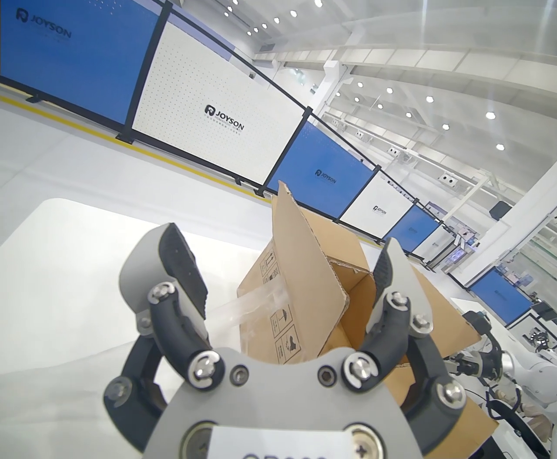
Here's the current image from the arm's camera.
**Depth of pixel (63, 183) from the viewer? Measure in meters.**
The distance between the lens and pixel (63, 183) is 1.14 m.

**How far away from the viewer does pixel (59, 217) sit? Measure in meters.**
The image puts pixel (59, 217) at a depth of 0.36 m.

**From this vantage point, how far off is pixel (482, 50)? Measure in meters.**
Measured from the camera, pixel (482, 50) is 5.27 m away.

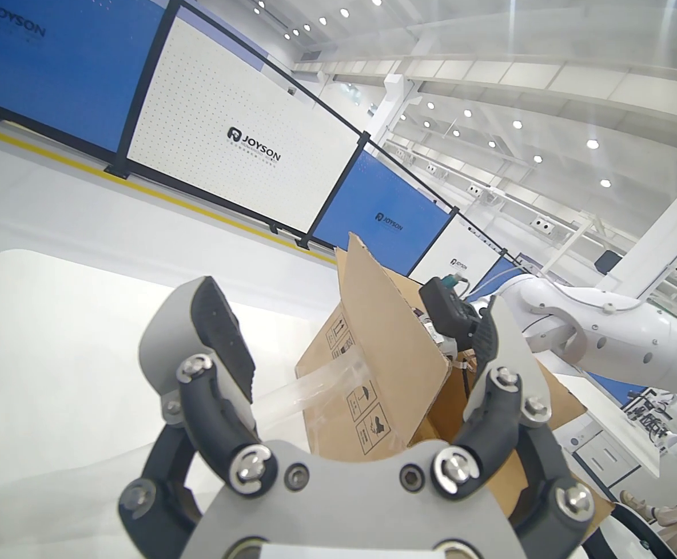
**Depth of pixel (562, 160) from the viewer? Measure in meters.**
The distance between the lens and pixel (562, 160) is 7.60 m.

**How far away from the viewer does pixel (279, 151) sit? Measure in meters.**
The image puts pixel (279, 151) at a depth of 2.15 m.

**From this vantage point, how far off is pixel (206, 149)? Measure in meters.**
Measured from the camera, pixel (206, 149) is 1.99 m away.

